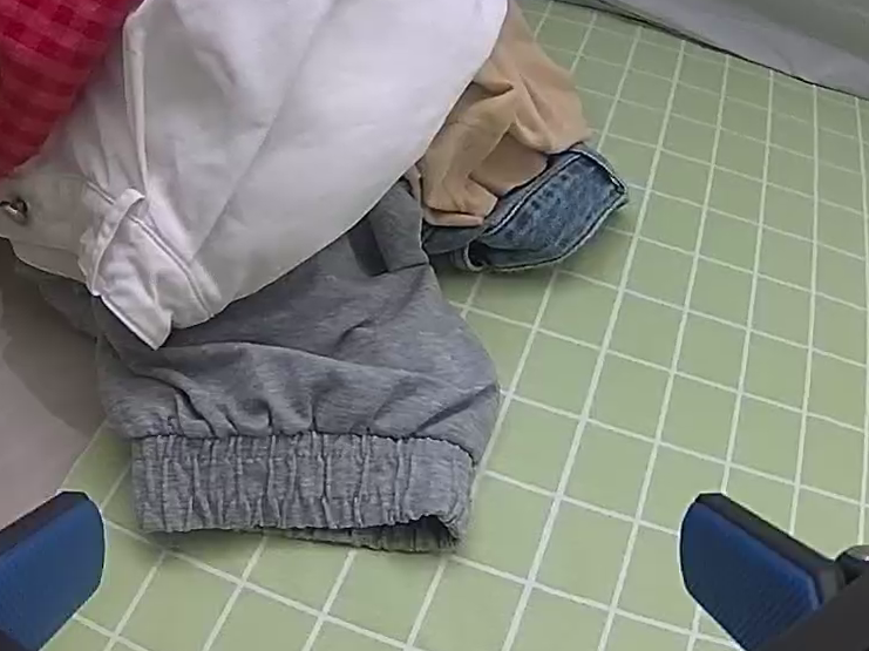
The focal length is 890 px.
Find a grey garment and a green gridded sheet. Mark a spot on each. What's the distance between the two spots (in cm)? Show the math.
Grey garment: pixel (331, 406), depth ≈ 37.4 cm
Green gridded sheet: pixel (833, 317), depth ≈ 46.9 cm
Gap across the image ≈ 28.5 cm
Depth gap = 46.9 - 37.4 = 9.5 cm
Straight-line distance = √(gap across the image² + depth gap²) = √(28.5² + 9.5²) = 30.0 cm
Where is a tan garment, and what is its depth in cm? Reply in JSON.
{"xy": [520, 110], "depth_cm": 48.2}
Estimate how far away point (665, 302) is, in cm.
47.4
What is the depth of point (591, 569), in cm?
36.4
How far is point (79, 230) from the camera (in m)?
0.386
